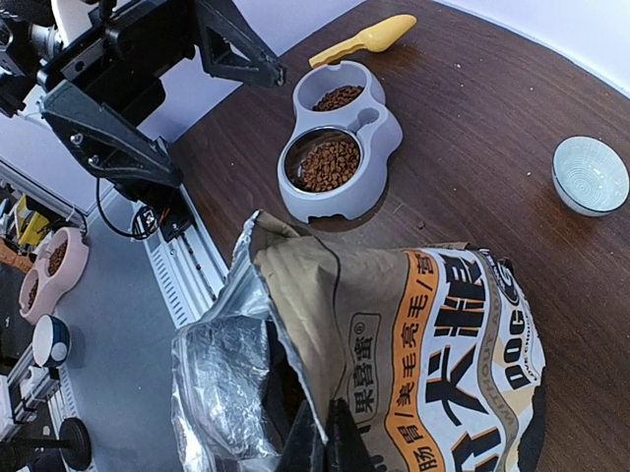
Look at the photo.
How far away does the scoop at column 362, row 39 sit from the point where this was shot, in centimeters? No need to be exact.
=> 58
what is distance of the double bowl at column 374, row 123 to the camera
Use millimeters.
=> 453
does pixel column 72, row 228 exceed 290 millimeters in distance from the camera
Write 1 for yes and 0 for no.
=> 1
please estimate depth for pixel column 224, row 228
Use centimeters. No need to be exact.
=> 53
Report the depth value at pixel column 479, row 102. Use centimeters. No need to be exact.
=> 47
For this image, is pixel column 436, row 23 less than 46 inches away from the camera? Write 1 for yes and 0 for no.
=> 1
